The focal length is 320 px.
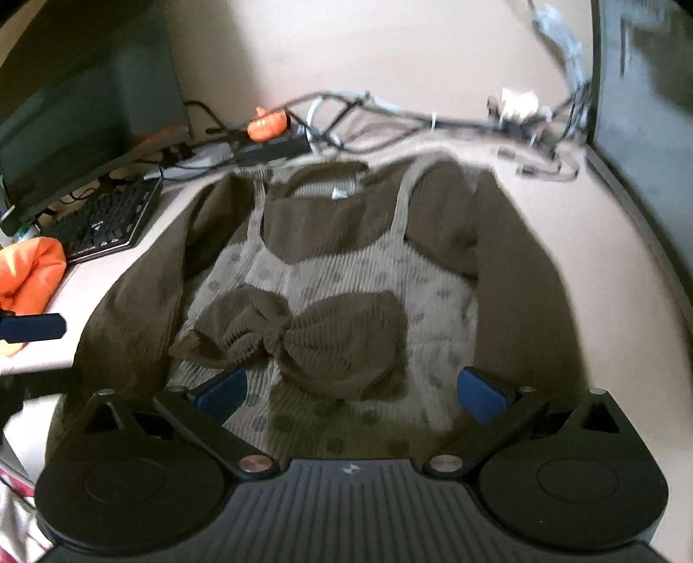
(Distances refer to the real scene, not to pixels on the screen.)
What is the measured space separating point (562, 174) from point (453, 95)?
17.4cm

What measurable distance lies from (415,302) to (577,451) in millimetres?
149

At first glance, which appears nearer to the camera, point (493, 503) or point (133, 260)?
point (493, 503)

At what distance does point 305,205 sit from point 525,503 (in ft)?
0.90

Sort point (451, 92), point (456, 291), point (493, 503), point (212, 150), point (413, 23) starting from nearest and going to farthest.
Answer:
point (493, 503), point (456, 291), point (413, 23), point (451, 92), point (212, 150)

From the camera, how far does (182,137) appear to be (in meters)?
0.34

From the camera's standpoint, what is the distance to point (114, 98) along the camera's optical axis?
12.09 inches

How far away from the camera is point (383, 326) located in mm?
186

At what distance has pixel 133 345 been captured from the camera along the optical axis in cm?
19.7

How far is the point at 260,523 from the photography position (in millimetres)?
40

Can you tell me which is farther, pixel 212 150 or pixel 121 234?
pixel 212 150

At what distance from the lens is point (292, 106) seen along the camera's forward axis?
416 millimetres

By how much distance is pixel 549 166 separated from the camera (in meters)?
0.30

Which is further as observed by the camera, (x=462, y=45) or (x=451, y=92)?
(x=451, y=92)

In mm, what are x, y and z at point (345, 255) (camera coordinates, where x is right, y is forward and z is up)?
(-4, 227, 29)

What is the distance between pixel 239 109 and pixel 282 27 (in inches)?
6.16

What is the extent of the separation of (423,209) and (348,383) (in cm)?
13.5

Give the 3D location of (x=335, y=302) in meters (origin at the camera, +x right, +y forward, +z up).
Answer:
(-0.010, 0.204, -0.004)

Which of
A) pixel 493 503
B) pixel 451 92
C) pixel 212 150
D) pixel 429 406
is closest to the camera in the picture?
pixel 493 503

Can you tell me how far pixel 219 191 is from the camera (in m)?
0.28

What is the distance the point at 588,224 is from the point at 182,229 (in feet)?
1.21

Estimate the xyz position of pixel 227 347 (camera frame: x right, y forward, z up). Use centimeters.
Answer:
(-8.0, 20.0, -3.3)

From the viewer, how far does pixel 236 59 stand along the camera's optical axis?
36.7 cm
